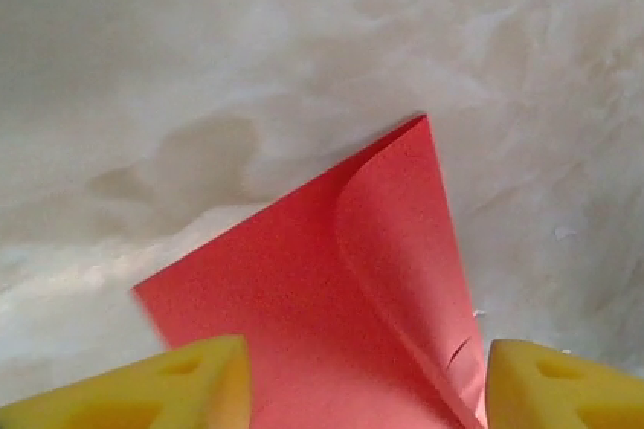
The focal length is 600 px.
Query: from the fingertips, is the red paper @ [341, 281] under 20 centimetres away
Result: Yes.
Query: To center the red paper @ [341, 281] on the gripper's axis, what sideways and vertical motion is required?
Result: Left 0.8 centimetres and down 4.3 centimetres.
